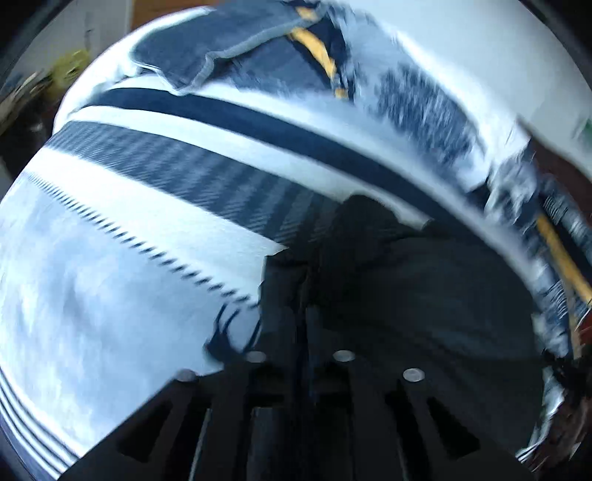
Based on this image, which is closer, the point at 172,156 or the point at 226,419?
the point at 226,419

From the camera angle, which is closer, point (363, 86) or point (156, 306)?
point (156, 306)

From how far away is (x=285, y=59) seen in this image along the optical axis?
41.7cm

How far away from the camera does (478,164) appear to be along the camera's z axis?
0.471 m

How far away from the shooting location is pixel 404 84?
42.7cm

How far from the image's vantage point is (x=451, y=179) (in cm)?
51.2

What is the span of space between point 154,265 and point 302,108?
0.430 metres

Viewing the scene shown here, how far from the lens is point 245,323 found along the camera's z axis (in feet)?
0.640

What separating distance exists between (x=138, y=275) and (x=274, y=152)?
0.837 feet

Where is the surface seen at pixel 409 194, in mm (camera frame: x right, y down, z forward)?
(211, -111, 375)

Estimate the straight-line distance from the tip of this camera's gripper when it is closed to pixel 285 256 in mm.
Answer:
98

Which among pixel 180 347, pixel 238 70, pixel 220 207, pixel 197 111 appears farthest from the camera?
pixel 238 70

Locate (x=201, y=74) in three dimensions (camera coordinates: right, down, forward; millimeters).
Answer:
(-206, -395, 348)

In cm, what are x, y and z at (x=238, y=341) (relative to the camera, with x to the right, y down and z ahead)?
(-5.0, 7.6, 18.6)

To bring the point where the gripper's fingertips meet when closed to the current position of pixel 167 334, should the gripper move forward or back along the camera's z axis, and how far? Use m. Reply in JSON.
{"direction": "forward", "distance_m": 0.036}

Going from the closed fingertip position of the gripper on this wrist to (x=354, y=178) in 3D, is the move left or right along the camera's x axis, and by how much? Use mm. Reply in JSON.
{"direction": "right", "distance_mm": 95}

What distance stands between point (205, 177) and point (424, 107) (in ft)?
1.902

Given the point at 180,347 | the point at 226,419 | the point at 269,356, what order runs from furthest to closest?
the point at 180,347, the point at 269,356, the point at 226,419

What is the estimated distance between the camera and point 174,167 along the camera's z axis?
0.839ft

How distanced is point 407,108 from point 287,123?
0.363m

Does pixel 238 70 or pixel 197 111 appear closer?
pixel 197 111

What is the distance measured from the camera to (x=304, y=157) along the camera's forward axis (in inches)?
13.11

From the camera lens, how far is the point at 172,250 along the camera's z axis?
0.672ft

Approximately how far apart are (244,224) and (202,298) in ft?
0.310

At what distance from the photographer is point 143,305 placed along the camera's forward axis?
6.70 inches

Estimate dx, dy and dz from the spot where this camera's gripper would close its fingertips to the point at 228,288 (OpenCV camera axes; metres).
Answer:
(-0.062, -0.003, 0.075)

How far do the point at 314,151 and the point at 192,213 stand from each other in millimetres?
226
